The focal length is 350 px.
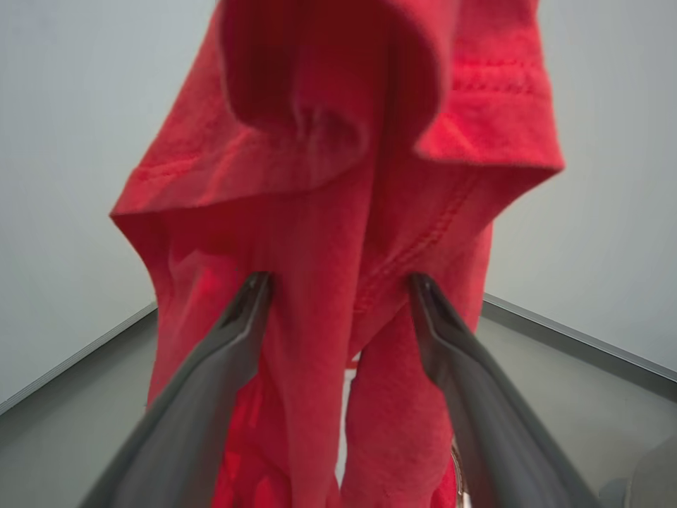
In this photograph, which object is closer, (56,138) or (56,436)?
(56,138)

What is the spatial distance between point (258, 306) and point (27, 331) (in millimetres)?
570

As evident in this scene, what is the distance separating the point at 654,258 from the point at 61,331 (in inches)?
34.90

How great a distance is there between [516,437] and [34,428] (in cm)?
71.8

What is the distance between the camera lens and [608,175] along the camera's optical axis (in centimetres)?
47.8

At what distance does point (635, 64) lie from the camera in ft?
1.33

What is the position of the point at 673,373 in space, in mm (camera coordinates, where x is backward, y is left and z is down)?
(-558, -547, 195)

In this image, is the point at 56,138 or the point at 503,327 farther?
the point at 503,327

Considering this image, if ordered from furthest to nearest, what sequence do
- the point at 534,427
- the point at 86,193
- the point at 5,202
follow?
1. the point at 86,193
2. the point at 5,202
3. the point at 534,427

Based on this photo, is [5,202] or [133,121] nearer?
[5,202]

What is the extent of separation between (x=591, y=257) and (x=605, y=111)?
0.724 feet

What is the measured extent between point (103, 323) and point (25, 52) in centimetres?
40.3

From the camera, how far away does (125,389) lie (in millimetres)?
572

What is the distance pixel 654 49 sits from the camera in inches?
15.37

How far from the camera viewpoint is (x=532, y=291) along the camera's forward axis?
62.7 cm

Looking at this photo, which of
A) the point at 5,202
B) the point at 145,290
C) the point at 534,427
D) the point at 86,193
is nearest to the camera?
the point at 534,427

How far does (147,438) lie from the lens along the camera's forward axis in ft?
0.19

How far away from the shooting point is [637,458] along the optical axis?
524 millimetres

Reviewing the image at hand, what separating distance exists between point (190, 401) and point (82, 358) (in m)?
0.72

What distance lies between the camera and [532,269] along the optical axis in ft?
1.99

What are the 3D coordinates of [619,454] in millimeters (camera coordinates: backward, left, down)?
(-529, -435, 310)

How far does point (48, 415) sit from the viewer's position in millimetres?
523

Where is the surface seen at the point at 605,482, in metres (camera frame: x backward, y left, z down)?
(-0.495, -0.388, 0.332)
